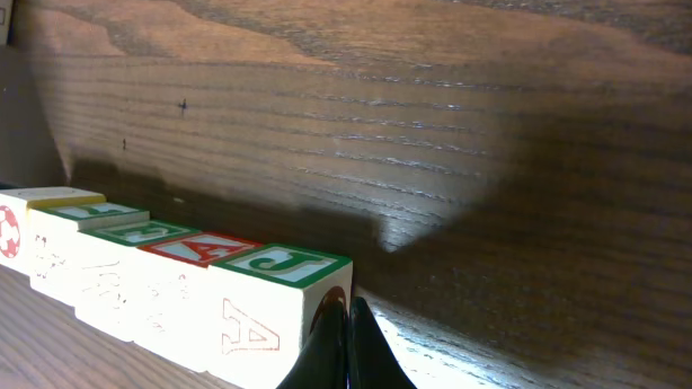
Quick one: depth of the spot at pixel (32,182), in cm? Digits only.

18.4

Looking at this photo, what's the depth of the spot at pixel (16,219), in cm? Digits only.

13.1

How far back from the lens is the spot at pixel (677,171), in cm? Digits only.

7.5

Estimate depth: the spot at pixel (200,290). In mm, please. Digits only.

91

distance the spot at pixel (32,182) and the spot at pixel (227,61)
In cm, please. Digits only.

14.1

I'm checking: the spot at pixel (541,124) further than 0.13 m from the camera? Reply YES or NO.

NO

